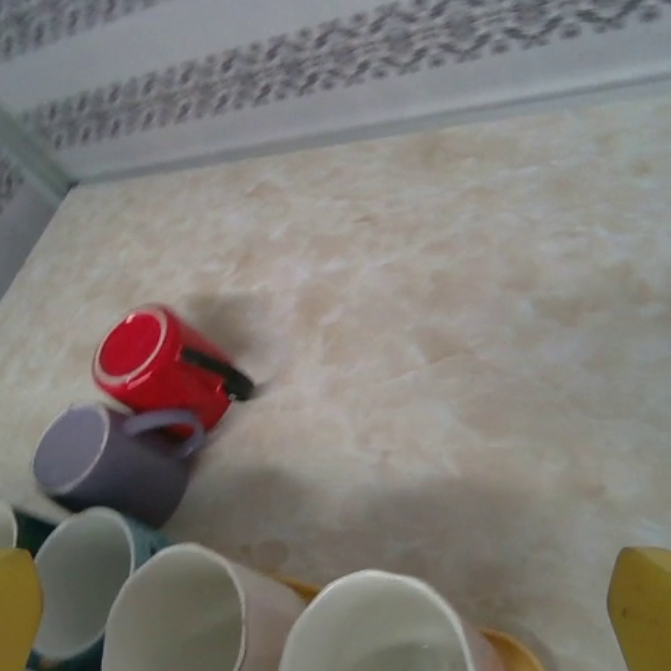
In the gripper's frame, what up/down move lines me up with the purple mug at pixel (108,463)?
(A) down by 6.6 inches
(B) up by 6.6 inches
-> A
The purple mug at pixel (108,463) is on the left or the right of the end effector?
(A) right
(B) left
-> B
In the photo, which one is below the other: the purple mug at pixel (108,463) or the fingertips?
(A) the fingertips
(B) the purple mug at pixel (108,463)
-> A
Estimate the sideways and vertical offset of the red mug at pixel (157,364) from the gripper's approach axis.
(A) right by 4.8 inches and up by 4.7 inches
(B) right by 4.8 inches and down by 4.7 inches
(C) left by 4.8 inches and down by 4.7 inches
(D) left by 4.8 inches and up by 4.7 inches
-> C
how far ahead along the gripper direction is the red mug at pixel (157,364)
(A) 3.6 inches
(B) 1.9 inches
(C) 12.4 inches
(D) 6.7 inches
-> C
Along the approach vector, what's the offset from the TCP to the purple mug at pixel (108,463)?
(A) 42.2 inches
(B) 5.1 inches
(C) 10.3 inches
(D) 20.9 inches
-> C
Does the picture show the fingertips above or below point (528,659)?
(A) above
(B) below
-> A
